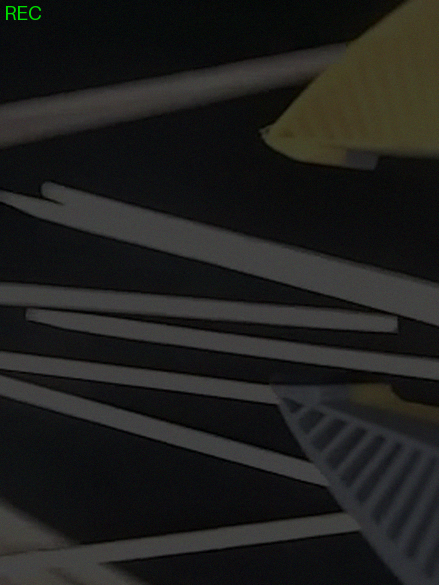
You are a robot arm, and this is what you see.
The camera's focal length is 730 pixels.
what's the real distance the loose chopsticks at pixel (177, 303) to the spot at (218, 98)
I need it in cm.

7.6 centimeters

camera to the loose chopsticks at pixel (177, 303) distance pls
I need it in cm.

25.2 centimeters

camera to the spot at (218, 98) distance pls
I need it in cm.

26.7 centimeters

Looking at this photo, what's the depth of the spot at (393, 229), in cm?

24.9 centimeters

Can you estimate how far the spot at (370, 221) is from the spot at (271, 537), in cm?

11.0 centimeters

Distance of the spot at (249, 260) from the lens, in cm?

25.1 centimeters

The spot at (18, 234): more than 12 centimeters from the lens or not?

yes

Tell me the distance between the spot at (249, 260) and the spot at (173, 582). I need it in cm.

11.1 centimeters

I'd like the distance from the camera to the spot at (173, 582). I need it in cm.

23.7 centimeters

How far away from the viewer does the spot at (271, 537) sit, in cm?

23.4 centimeters

